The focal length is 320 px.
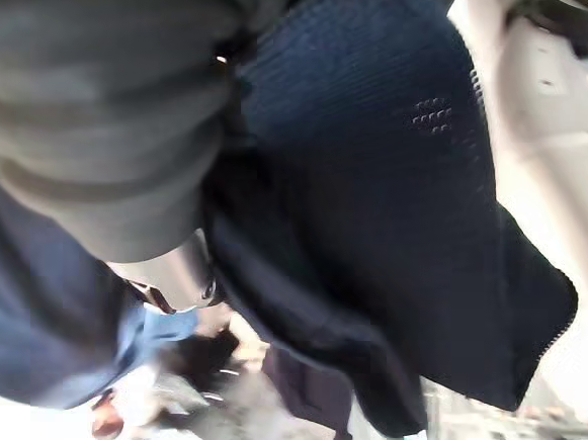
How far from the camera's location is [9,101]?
0.073 metres

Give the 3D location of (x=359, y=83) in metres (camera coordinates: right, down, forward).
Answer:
(0.016, -0.033, 0.082)

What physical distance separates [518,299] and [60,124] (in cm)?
14.5

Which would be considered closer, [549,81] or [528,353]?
[528,353]

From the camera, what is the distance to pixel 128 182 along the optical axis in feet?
0.235

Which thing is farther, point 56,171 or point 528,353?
point 528,353

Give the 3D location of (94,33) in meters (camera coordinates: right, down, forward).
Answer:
(-0.040, -0.037, 0.065)

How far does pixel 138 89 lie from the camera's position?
0.240 feet

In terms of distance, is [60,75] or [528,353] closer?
[60,75]

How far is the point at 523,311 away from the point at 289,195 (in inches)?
3.68

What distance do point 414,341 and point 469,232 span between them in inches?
2.47

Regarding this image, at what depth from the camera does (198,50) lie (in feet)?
0.204

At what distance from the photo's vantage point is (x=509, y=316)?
0.357 feet

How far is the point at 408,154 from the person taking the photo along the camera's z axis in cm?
8.7

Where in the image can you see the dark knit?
(370, 187)

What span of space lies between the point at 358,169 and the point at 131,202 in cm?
6.0

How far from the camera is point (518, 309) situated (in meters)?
0.115

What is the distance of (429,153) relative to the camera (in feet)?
0.287
